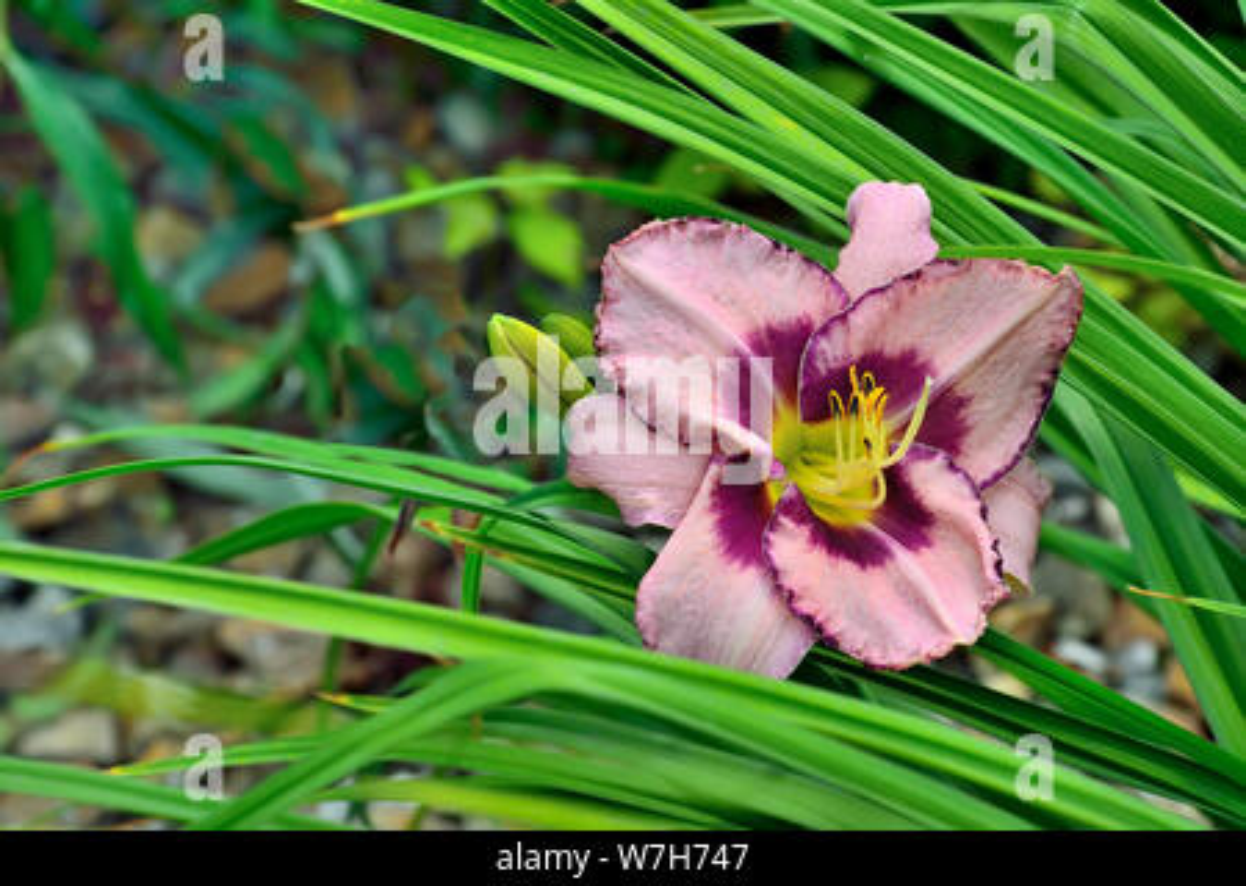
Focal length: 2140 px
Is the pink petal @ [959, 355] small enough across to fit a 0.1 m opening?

Yes

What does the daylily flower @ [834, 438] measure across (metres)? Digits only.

0.129

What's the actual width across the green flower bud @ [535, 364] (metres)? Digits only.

0.015

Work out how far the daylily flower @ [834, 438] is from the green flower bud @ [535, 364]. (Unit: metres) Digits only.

0.078

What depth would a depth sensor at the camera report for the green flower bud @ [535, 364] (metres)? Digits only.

0.532

